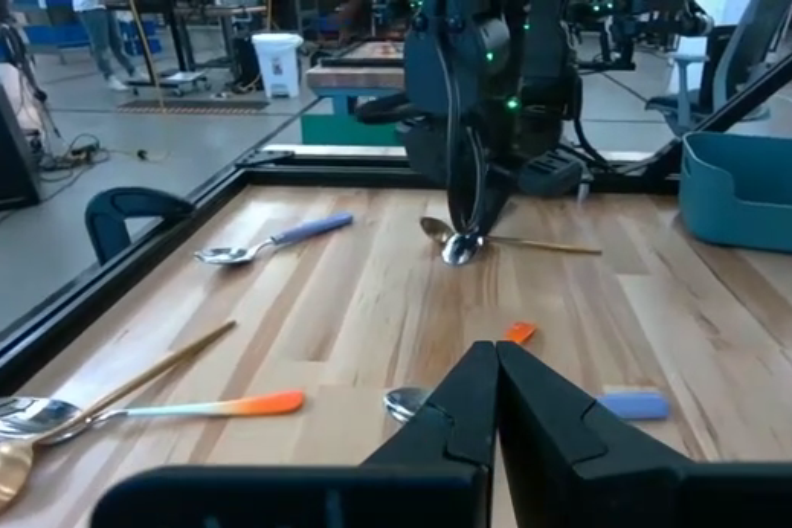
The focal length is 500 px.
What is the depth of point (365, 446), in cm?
27.1
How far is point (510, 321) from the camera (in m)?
0.38
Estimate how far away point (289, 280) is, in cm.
42.6
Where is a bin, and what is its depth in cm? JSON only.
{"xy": [276, 45], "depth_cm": 435.0}
